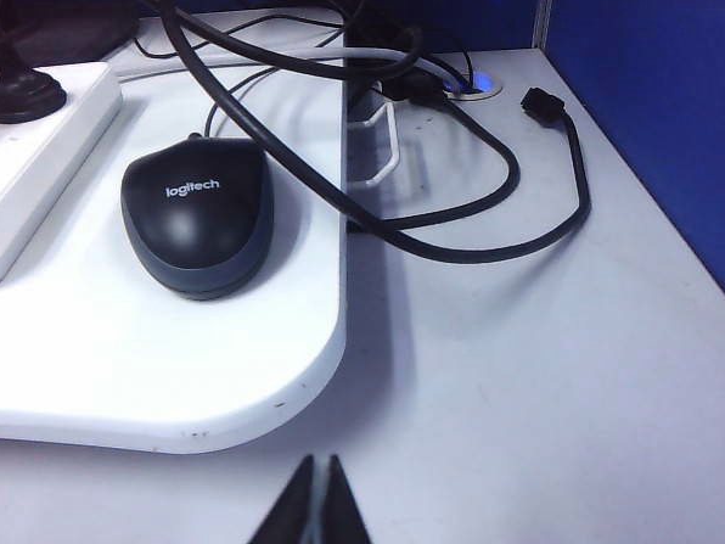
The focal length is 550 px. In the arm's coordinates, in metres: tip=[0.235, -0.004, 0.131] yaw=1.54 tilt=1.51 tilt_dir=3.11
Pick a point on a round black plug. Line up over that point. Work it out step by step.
Round black plug: pixel (22, 94)
Where the gripper would land: below the image
Offset right in the image ≈ -0.174 m
Offset up in the image ≈ 0.218 m
Image right, in the arm's axes = (cos(yaw), sin(yaw)) = (cos(1.54), sin(1.54)) = (0.031, 1.000)
Image up, in the arm's axes = (-sin(yaw), cos(yaw)) = (-1.000, 0.031)
Move = offset right × image right + offset up × image up = -0.174 × (0.031, 1.000) + 0.218 × (-1.000, 0.031) = (-0.223, -0.167) m
New position = tip + move = (0.235, -0.004) + (-0.223, -0.167) = (0.012, -0.171) m
Distance to move = √((-0.223)² + (-0.167)²) = 0.279 m
Lined up to begin with (within 0.02 m)? 0.279 ≥ 0.02, so no
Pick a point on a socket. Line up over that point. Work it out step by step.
Socket: pixel (31, 155)
Where the gripper would land: below the image
Offset right in the image ≈ -0.152 m
Offset up in the image ≈ 0.174 m
Image right, in the arm's axes = (cos(yaw), sin(yaw)) = (cos(1.54), sin(1.54)) = (0.031, 1.000)
Image up, in the arm's axes = (-sin(yaw), cos(yaw)) = (-1.000, 0.031)
Move = offset right × image right + offset up × image up = -0.152 × (0.031, 1.000) + 0.174 × (-1.000, 0.031) = (-0.179, -0.147) m
New position = tip + move = (0.235, -0.004) + (-0.179, -0.147) = (0.056, -0.151) m
Distance to move = √((-0.179)² + (-0.147)²) = 0.232 m
Lined up to begin with (within 0.02 m)? 0.232 ≥ 0.02, so no
